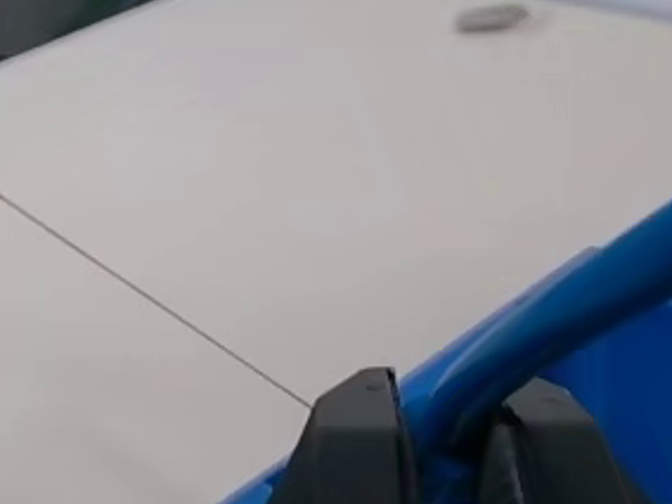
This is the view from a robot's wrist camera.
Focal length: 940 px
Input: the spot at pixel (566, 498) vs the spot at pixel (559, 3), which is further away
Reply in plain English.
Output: Given the spot at pixel (566, 498) and the spot at pixel (559, 3), the farther one from the lens is the spot at pixel (559, 3).
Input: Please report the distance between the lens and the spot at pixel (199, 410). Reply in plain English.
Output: The range from the camera to the spot at pixel (199, 410) is 0.376 m.
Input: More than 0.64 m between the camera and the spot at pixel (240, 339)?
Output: no
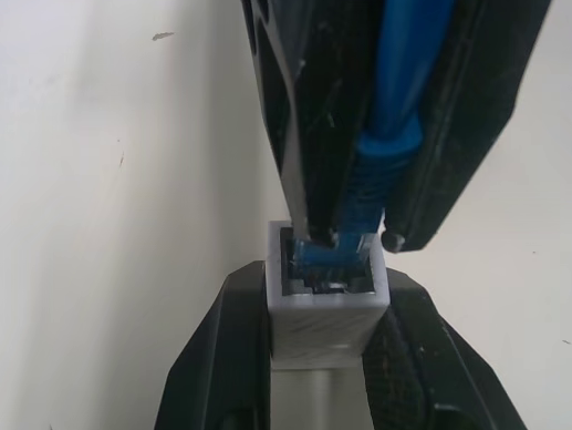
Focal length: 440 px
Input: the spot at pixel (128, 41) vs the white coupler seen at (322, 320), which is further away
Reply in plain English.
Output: Given the spot at pixel (128, 41) and the white coupler seen at (322, 320), the farther one from the lens is the spot at pixel (128, 41).
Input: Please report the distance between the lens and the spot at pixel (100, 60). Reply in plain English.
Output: The range from the camera to the spot at pixel (100, 60) is 0.142 m.
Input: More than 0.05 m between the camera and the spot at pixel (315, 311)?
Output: yes
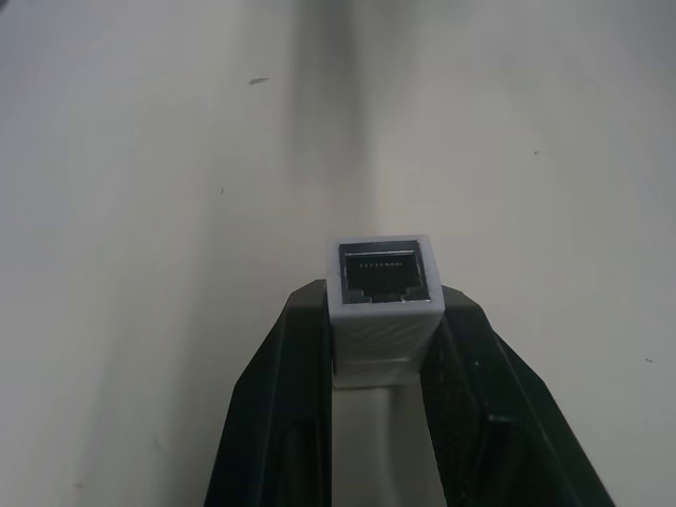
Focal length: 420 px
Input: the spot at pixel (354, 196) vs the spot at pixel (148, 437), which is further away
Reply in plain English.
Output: Given the spot at pixel (354, 196) and the spot at pixel (148, 437), the farther one from the lens is the spot at pixel (354, 196).
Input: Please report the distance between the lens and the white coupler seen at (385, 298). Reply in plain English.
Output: The range from the camera to the white coupler seen at (385, 298) is 0.074 m.
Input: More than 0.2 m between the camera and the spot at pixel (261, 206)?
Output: no
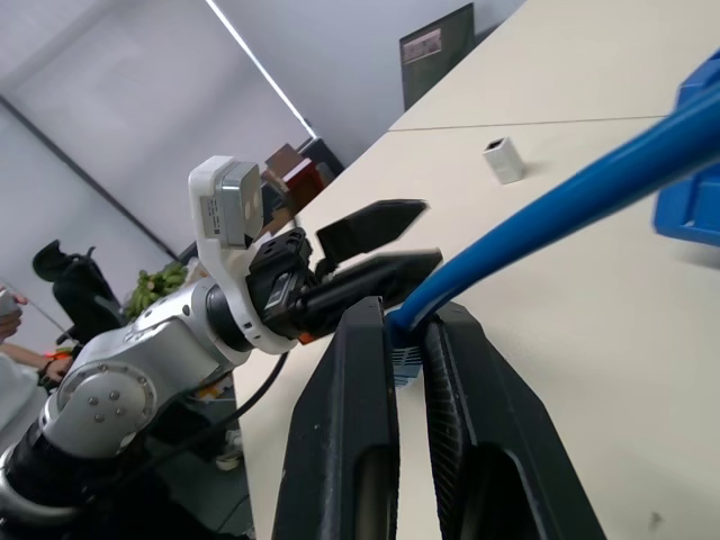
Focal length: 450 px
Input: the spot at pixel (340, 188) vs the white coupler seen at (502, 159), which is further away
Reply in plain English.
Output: Given the spot at pixel (340, 188) and the white coupler seen at (502, 159), the farther one from the lens is the spot at pixel (340, 188).
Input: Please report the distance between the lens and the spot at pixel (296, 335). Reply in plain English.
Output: The range from the camera to the spot at pixel (296, 335) is 0.241 m.
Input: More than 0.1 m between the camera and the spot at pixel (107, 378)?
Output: yes
